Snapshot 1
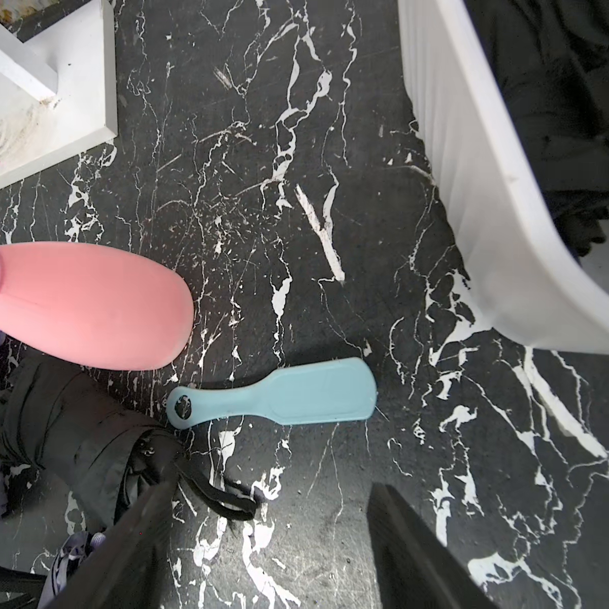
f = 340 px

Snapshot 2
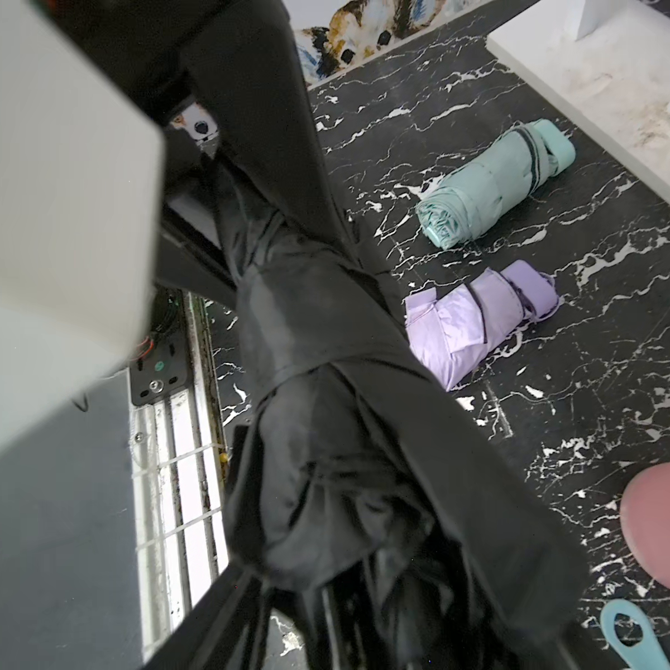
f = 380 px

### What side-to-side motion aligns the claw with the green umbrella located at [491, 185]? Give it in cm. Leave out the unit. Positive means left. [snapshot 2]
-10

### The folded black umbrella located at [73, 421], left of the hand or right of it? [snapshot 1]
left

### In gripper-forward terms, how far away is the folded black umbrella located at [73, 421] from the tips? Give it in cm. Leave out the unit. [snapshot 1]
12

